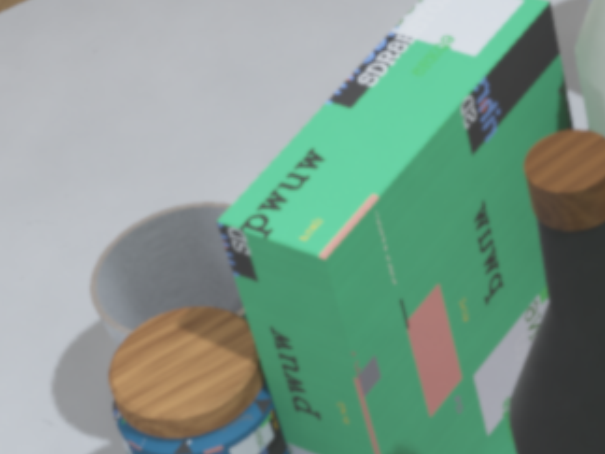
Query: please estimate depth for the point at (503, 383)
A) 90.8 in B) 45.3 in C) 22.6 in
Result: B) 45.3 in
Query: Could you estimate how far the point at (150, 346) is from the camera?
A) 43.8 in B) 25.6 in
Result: A) 43.8 in
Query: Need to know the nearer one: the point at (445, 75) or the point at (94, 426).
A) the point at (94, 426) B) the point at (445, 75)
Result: B) the point at (445, 75)
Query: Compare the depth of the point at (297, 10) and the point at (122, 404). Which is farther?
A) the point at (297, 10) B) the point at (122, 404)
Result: A) the point at (297, 10)
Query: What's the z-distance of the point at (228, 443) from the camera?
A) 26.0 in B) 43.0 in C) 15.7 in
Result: B) 43.0 in
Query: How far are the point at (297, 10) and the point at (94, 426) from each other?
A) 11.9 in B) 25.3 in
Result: A) 11.9 in
